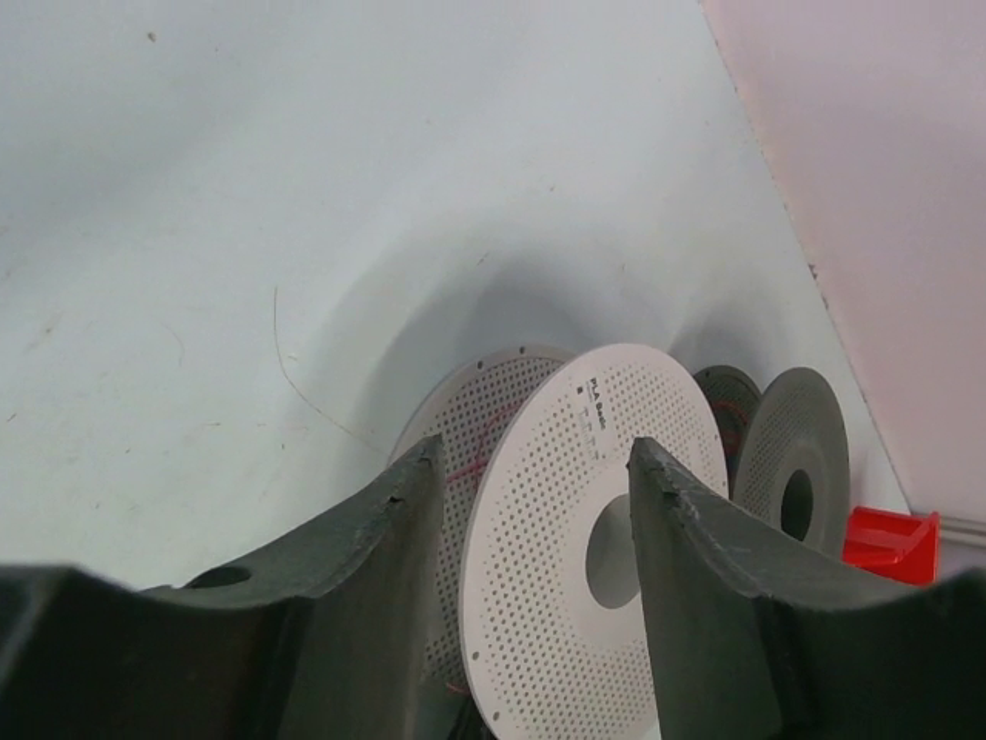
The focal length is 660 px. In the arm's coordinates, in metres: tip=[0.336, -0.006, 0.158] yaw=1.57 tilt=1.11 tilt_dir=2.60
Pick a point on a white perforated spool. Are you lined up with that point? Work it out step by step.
White perforated spool: at (556, 659)
Where the gripper would land, going straight down: (258, 423)
Gap right in the image ≈ 0.101 m
Gap up in the image ≈ -0.104 m
Image right, in the arm's axes = (cos(yaw), sin(yaw)) = (cos(1.57), sin(1.57)) = (0.001, 1.000)
Image up, in the arm's axes = (-sin(yaw), cos(yaw)) = (-1.000, 0.001)
Move = gap right × image right + gap up × image up = 0.101 × (0.001, 1.000) + (-0.104) × (-1.000, 0.001) = (0.104, 0.101) m
Target = tip + move = (0.336, -0.006) + (0.104, 0.101) = (0.440, 0.095) m
Distance to move = √(0.104² + 0.101²) = 0.145 m
Lined up (within 0.02 m)? 0.145 ≥ 0.02, so no
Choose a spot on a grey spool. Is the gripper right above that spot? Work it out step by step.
Grey spool: at (792, 470)
Where the gripper would land, going straight down: (258, 423)
Gap right in the image ≈ 0.340 m
Gap up in the image ≈ -0.050 m
Image right, in the arm's axes = (cos(yaw), sin(yaw)) = (cos(1.57), sin(1.57)) = (0.001, 1.000)
Image up, in the arm's axes = (-sin(yaw), cos(yaw)) = (-1.000, 0.001)
Move = gap right × image right + gap up × image up = 0.340 × (0.001, 1.000) + (-0.050) × (-1.000, 0.001) = (0.050, 0.340) m
Target = tip + move = (0.336, -0.006) + (0.050, 0.340) = (0.386, 0.334) m
Distance to move = √(0.050² + 0.340²) = 0.344 m
Lined up (within 0.02 m)? 0.344 ≥ 0.02, so no
